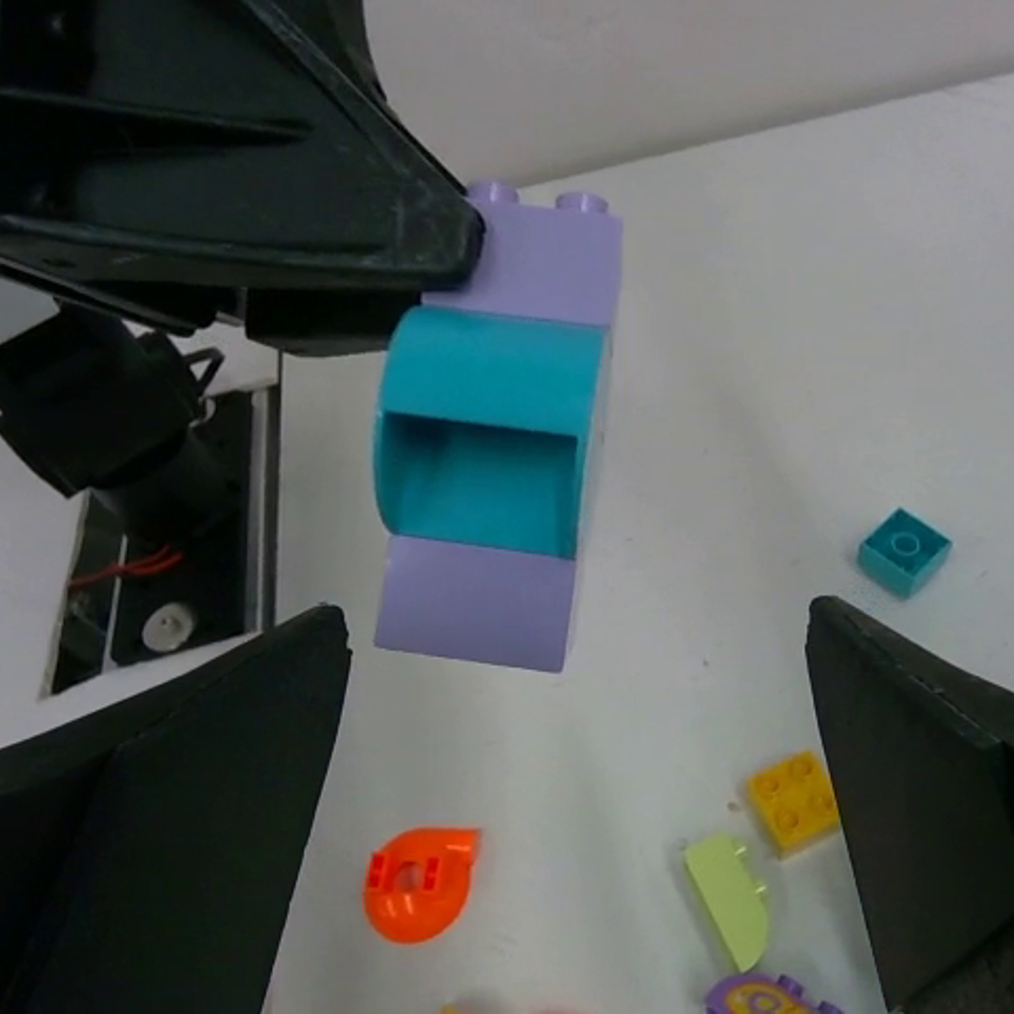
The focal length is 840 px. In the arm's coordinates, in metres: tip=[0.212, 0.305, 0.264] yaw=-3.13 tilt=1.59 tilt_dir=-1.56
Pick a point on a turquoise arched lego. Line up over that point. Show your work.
Turquoise arched lego: at (486, 400)
Where the gripper would land: (577, 620)
Offset right in the image ≈ -0.009 m
Offset up in the image ≈ 0.011 m
Image right, in the arm's axes = (cos(yaw), sin(yaw)) = (cos(-3.13), sin(-3.13)) = (-1.000, -0.012)
Image up, in the arm's axes = (-sin(yaw), cos(yaw)) = (0.012, -1.000)
Move = offset right × image right + offset up × image up = -0.009 × (-1.000, -0.012) + 0.011 × (0.012, -1.000) = (0.009, -0.011) m
Target = tip + move = (0.212, 0.305) + (0.009, -0.011) = (0.221, 0.294) m
Length of the move = √(0.009² + (-0.011)²) = 0.014 m
Already lined up (within 0.02 m)? 0.014 < 0.02, so yes
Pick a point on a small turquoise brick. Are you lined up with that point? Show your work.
Small turquoise brick: at (905, 550)
Where the gripper would land: (577, 620)
Offset right in the image ≈ 0.138 m
Offset up in the image ≈ 0.175 m
Image right, in the arm's axes = (cos(yaw), sin(yaw)) = (cos(-3.13), sin(-3.13)) = (-1.000, -0.012)
Image up, in the arm's axes = (-sin(yaw), cos(yaw)) = (0.012, -1.000)
Move = offset right × image right + offset up × image up = 0.138 × (-1.000, -0.012) + 0.175 × (0.012, -1.000) = (-0.136, -0.177) m
Target = tip + move = (0.212, 0.305) + (-0.136, -0.177) = (0.076, 0.128) m
Length of the move = √((-0.136)² + (-0.177)²) = 0.223 m
Lined up (within 0.02 m)? 0.223 ≥ 0.02, so no
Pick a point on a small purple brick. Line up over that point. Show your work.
Small purple brick: at (548, 265)
Where the gripper would land: (577, 620)
Offset right in the image ≈ -0.001 m
Offset up in the image ≈ 0.039 m
Image right, in the arm's axes = (cos(yaw), sin(yaw)) = (cos(-3.13), sin(-3.13)) = (-1.000, -0.012)
Image up, in the arm's axes = (-sin(yaw), cos(yaw)) = (0.012, -1.000)
Move = offset right × image right + offset up × image up = -0.001 × (-1.000, -0.012) + 0.039 × (0.012, -1.000) = (0.001, -0.039) m
Target = tip + move = (0.212, 0.305) + (0.001, -0.039) = (0.213, 0.266) m
Length of the move = √(0.001² + (-0.039)²) = 0.039 m
Already lined up (within 0.02 m)? 0.039 ≥ 0.02, so no
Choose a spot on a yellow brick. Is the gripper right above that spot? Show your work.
Yellow brick: at (793, 797)
Where the gripper would land: (577, 620)
Offset right in the image ≈ 0.064 m
Offset up in the image ≈ 0.052 m, ignoring height (the point only appears below the landing spot because of the viewpoint)
Image right, in the arm's axes = (cos(yaw), sin(yaw)) = (cos(-3.13), sin(-3.13)) = (-1.000, -0.012)
Image up, in the arm's axes = (-sin(yaw), cos(yaw)) = (0.012, -1.000)
Move = offset right × image right + offset up × image up = 0.064 × (-1.000, -0.012) + 0.052 × (0.012, -1.000) = (-0.063, -0.053) m
Target = tip + move = (0.212, 0.305) + (-0.063, -0.053) = (0.149, 0.252) m
Length of the move = √((-0.063)² + (-0.053)²) = 0.082 m
Lined up (within 0.02 m)? 0.082 ≥ 0.02, so no
